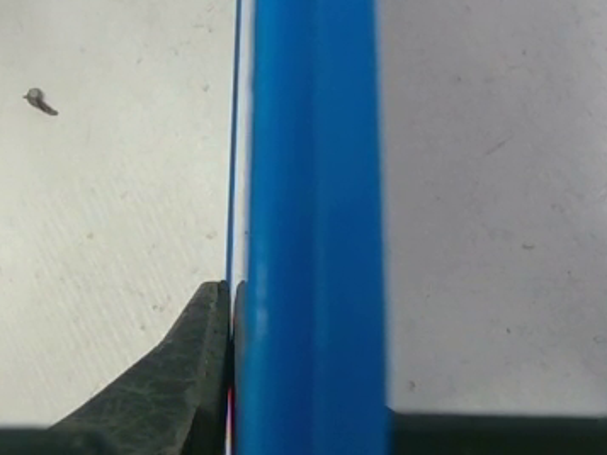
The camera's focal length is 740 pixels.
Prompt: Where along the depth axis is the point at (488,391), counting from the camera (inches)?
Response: The point at (488,391) sits about 10.2 inches away.

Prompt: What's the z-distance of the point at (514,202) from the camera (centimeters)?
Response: About 25.8 centimeters.

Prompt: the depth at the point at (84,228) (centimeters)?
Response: About 34.3 centimeters from the camera.

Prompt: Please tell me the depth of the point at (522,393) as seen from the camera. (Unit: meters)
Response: 0.255 meters.

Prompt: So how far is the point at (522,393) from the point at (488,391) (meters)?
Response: 0.011 meters or so.

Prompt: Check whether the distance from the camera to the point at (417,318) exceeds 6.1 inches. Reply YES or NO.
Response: YES

